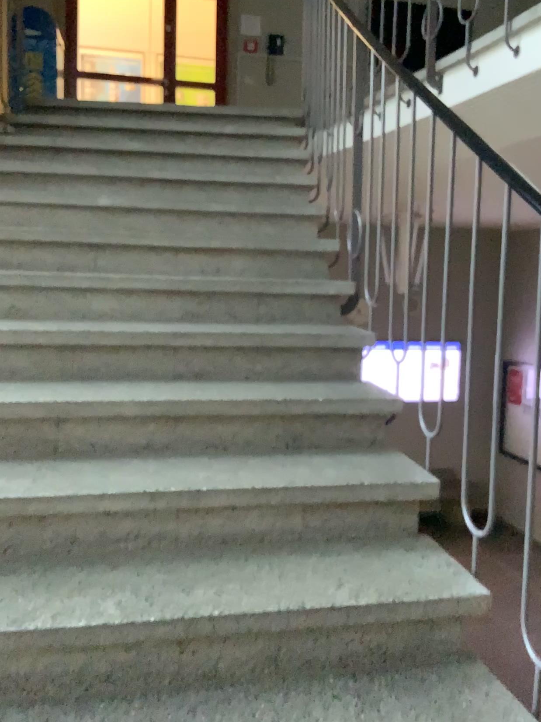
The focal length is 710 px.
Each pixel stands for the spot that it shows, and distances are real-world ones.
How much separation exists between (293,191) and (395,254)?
1353 mm

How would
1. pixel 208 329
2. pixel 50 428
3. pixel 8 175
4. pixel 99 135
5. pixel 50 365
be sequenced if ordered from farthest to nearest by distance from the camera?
1. pixel 99 135
2. pixel 8 175
3. pixel 208 329
4. pixel 50 365
5. pixel 50 428

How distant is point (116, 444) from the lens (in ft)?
6.30

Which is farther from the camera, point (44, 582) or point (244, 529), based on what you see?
point (244, 529)

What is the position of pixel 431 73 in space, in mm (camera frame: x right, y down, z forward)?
(724, -1295, 3149)

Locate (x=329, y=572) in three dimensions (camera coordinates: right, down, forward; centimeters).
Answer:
(13, 48, 161)

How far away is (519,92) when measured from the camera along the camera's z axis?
108 inches

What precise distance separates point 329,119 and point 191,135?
4.09 feet

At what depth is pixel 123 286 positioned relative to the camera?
256cm

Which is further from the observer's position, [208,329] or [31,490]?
[208,329]

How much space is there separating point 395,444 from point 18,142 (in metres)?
2.72

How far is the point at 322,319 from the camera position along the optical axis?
253 cm

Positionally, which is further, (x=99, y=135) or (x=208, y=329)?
(x=99, y=135)

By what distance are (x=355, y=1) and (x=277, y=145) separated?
914mm

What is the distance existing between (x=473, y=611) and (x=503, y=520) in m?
0.21

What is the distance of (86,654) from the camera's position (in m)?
1.38

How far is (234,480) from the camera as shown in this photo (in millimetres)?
1806

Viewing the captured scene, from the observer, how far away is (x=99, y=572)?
1.56 m

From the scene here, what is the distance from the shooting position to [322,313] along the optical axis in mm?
2566

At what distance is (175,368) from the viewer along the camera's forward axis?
2213 millimetres

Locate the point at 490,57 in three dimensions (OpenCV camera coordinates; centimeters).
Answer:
(88, -121, 278)

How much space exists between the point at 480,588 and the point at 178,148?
9.47 ft

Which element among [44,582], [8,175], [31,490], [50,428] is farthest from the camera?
[8,175]
